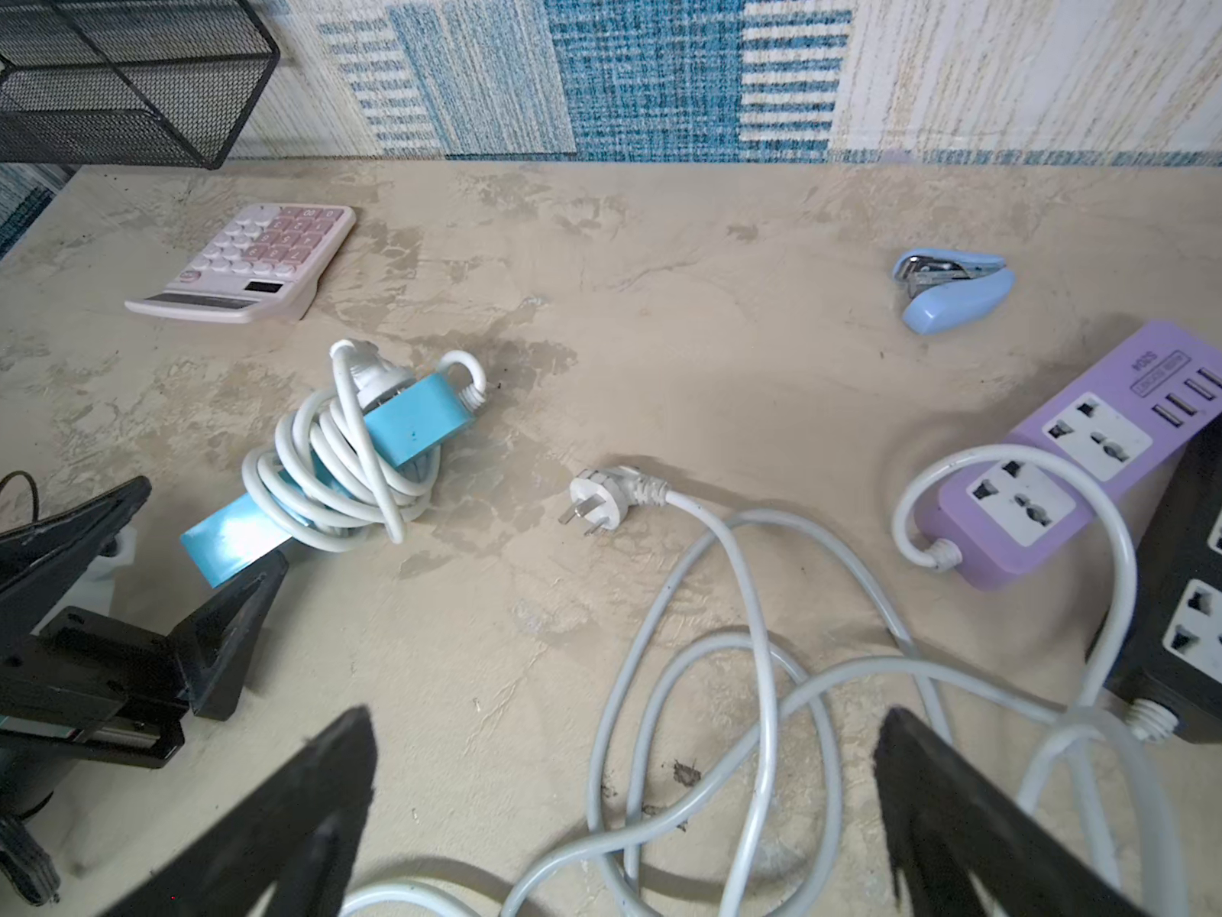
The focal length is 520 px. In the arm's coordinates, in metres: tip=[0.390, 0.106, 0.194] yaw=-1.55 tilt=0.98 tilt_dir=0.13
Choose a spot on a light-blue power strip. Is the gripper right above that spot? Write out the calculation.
Light-blue power strip: pixel (423, 415)
Where the gripper would land: (688, 757)
Error right in the image ≈ -0.136 m
Error up in the image ≈ 0.154 m
Image right, in the arm's axes = (cos(yaw), sin(yaw)) = (cos(-1.55), sin(-1.55)) = (0.021, -1.000)
Image up, in the arm's axes = (-sin(yaw), cos(yaw)) = (1.000, 0.021)
Move = error right * image right + error up * image up = -0.136 * (0.021, -1.000) + 0.154 * (1.000, 0.021) = (0.151, 0.139) m
Target = tip + move = (0.390, 0.106) + (0.151, 0.139) = (0.541, 0.245) m
Distance to move = sqrt(0.151^2 + 0.139^2) = 0.205 m
Lined up (within 0.02 m)? 0.205 >= 0.02, so no
